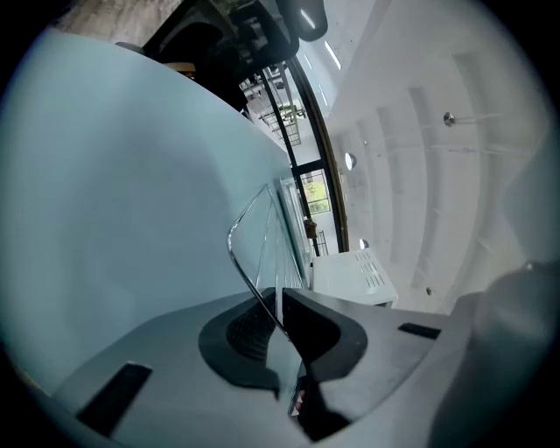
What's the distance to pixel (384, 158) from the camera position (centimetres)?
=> 307.2 centimetres
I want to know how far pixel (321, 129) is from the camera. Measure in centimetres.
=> 63.7 centimetres
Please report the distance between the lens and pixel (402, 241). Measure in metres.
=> 3.387 metres
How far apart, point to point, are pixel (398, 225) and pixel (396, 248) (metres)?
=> 0.911 metres
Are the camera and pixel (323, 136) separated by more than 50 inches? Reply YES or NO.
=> NO
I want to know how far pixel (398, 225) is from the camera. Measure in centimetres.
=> 340.7 centimetres
